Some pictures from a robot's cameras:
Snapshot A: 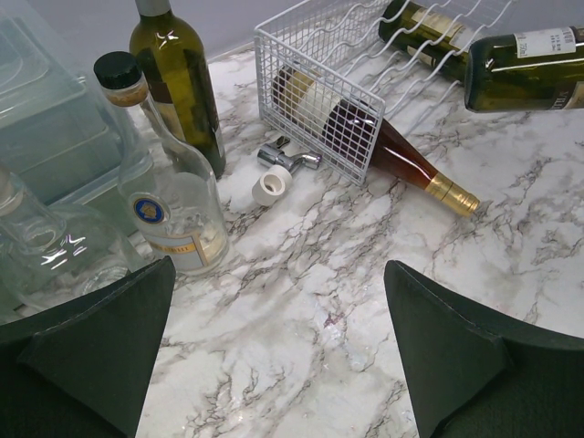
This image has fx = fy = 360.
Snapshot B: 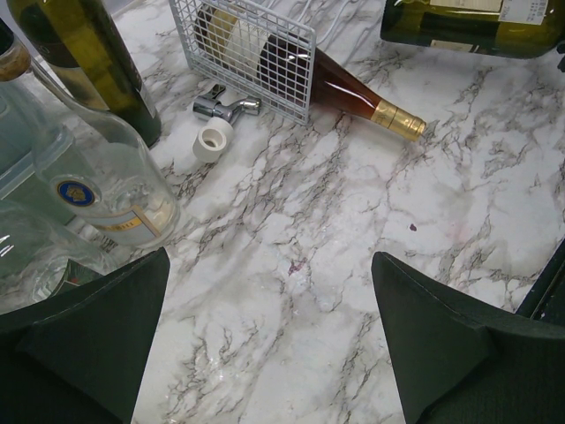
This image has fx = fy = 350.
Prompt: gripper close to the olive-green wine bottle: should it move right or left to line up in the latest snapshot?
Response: right

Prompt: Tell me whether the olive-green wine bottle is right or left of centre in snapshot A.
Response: left

